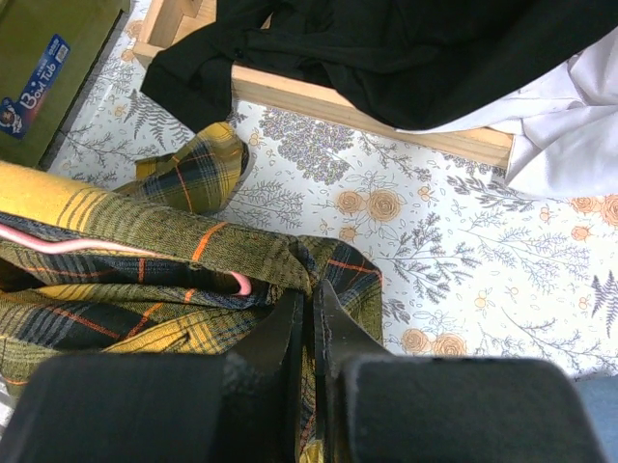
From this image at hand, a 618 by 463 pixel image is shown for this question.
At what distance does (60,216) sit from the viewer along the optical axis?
0.420 ft

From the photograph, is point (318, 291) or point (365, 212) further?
point (365, 212)

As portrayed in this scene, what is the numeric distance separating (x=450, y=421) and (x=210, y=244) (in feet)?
0.364

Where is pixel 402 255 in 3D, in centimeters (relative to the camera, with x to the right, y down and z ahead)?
(10.5, 2.2, 44.4)

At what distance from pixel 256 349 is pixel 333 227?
37.8 centimetres

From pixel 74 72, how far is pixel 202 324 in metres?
0.452

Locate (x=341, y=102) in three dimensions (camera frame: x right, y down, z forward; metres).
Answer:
(0.032, -0.150, 0.423)

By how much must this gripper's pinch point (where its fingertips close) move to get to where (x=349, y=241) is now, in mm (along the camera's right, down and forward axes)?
(44, -12, 298)

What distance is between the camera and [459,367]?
0.033 meters

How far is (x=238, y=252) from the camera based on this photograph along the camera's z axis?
13.1 centimetres

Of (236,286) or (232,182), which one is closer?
(236,286)

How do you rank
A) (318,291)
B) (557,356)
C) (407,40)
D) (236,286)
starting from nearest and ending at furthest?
(318,291), (236,286), (557,356), (407,40)

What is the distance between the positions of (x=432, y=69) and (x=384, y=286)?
0.799 ft

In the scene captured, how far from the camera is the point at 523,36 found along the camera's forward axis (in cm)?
20.8

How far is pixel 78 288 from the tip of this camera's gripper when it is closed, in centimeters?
9.6

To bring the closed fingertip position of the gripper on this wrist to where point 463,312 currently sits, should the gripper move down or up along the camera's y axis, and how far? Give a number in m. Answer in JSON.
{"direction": "down", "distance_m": 0.069}

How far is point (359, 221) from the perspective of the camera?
0.452 meters

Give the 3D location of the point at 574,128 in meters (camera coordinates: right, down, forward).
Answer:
(0.251, -0.103, 0.359)

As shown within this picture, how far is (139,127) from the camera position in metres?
0.479

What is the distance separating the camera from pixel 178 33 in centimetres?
49.1

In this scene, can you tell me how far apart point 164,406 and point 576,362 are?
20.11 inches

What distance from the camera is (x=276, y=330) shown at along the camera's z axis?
89mm

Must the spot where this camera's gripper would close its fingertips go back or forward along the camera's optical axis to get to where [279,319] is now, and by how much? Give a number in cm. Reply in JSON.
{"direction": "back", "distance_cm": 5.3}

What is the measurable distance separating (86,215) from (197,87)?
37.2 cm

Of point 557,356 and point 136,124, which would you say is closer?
point 557,356

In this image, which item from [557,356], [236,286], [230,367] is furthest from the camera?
[557,356]

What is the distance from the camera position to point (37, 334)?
14.2 cm
